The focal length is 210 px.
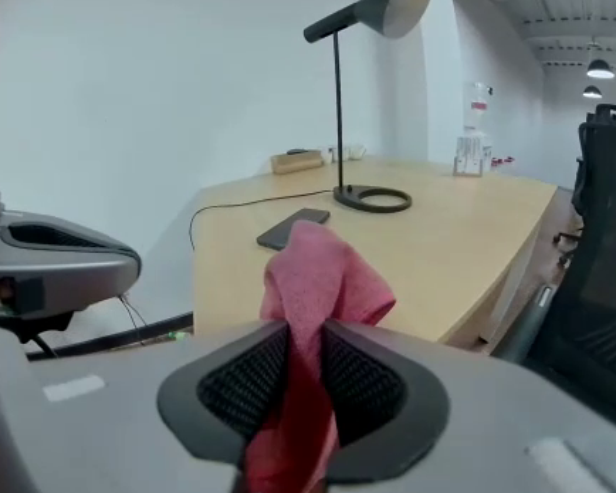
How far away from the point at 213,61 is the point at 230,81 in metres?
0.13

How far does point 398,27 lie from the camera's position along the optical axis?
27.2cm

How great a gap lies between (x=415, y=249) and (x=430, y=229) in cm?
8.0

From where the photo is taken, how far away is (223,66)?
2.481ft

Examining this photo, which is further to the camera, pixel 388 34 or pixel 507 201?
pixel 507 201

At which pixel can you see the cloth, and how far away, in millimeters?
(321, 280), 114 millimeters

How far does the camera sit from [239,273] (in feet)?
1.05

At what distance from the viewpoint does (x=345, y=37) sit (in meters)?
0.89

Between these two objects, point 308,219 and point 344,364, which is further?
point 308,219

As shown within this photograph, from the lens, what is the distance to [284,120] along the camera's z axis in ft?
3.29

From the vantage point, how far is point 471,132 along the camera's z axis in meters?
1.45

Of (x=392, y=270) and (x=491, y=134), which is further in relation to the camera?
(x=491, y=134)

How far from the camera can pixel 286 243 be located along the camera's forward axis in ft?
1.21

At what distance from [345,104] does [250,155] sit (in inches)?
25.97

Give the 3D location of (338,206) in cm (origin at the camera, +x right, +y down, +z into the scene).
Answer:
(7.6, -9.8, 51.7)

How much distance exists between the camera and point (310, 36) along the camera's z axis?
385mm

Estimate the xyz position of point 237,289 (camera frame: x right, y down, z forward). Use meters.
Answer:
(-0.096, 0.060, 0.290)

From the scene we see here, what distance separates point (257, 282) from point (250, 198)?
1.452 ft
